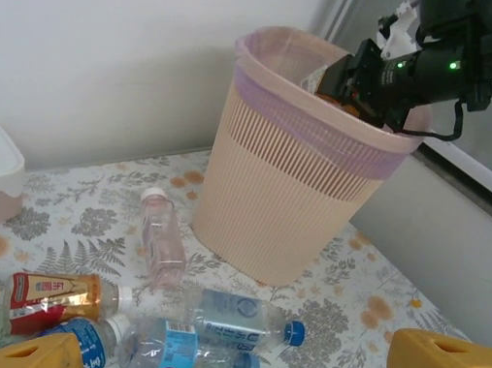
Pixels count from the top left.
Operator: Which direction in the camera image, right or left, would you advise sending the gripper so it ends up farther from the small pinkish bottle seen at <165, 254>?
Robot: right
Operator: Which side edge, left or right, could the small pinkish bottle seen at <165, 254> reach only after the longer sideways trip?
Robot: right
